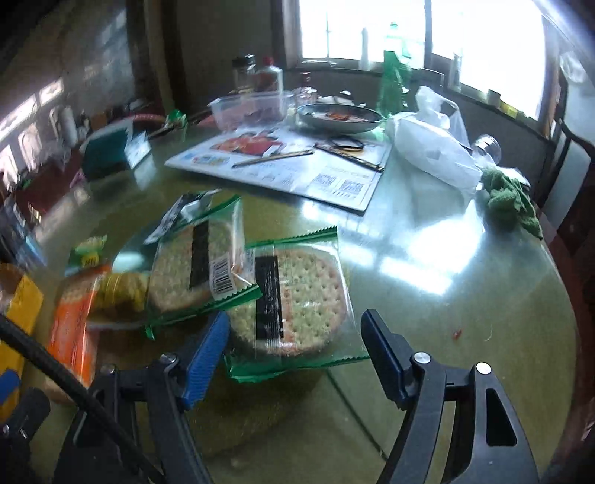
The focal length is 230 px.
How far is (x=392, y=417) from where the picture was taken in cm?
10.8

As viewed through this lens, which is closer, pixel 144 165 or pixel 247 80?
pixel 144 165

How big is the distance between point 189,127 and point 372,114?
0.450 metres

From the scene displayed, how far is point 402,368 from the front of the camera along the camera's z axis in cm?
6.6

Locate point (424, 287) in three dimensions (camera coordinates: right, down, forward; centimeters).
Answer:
(10.8, 3.0, 16.7)

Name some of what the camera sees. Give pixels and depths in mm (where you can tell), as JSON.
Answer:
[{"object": "metal dish", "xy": [338, 115], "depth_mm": 434}, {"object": "green cloth", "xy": [510, 197]}, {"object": "printed sheet", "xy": [282, 164], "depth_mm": 284}, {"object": "orange pack", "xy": [70, 328]}, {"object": "clear tub", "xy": [249, 108]}, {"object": "yellow box", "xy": [22, 302]}]

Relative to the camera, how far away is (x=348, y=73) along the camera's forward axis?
1.001 m

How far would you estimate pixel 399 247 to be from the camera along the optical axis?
193mm

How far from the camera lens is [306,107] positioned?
1.409ft

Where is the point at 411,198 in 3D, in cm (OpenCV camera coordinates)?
(13.7, -6.2, 23.9)

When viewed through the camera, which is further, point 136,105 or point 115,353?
point 136,105

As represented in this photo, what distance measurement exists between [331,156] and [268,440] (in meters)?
0.323

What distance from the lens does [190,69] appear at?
1.157 meters

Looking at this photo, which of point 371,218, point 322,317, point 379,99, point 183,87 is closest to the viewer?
point 322,317

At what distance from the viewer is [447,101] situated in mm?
314

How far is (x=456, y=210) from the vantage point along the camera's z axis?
0.755 feet

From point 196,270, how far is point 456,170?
0.962ft

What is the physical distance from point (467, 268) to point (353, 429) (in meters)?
0.175
